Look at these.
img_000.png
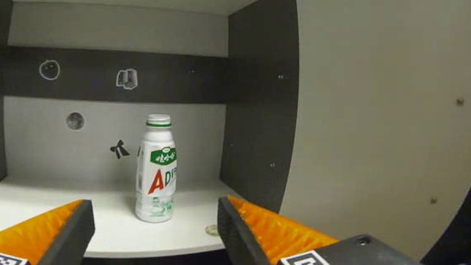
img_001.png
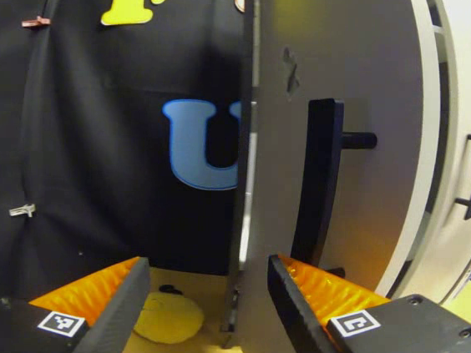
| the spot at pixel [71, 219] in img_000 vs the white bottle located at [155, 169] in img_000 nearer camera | the spot at pixel [71, 219] in img_000 |
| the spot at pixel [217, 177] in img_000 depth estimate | 67.5 cm |
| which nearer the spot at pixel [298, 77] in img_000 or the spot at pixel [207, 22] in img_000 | the spot at pixel [298, 77] in img_000 |
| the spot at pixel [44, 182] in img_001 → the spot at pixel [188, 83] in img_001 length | 64.1 cm |
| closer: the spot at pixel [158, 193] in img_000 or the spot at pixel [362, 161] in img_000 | the spot at pixel [362, 161] in img_000 |
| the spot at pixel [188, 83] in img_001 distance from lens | 78.2 cm |
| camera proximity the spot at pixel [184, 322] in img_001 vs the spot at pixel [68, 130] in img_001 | the spot at pixel [184, 322] in img_001 |
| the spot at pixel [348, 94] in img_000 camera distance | 29.8 cm |
